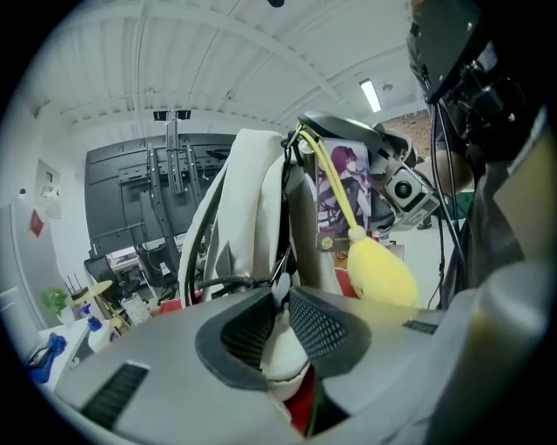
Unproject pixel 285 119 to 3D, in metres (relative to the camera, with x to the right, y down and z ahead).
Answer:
(0.154, -2.709, 2.992)

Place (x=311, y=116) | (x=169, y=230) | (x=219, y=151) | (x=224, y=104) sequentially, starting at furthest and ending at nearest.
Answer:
(x=224, y=104)
(x=219, y=151)
(x=169, y=230)
(x=311, y=116)

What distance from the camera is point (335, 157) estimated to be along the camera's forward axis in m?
0.107

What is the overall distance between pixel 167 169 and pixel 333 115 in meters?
0.961

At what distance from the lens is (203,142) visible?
0.876 m

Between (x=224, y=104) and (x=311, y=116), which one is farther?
(x=224, y=104)

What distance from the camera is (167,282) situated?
1513 millimetres

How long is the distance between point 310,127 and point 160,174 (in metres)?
0.956

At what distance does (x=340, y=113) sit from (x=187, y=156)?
4.180m

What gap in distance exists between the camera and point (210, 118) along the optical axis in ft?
6.514

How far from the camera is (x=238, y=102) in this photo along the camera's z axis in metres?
2.005

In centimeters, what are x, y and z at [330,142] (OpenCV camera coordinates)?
(4.6, -7.2, 10.6)

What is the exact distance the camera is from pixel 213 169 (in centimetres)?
84.7

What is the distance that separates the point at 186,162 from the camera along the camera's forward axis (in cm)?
70.4

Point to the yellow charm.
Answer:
[384,275]

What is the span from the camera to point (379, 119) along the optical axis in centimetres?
266.9

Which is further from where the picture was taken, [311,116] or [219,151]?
[219,151]

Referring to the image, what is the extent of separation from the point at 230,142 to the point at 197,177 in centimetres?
53.3
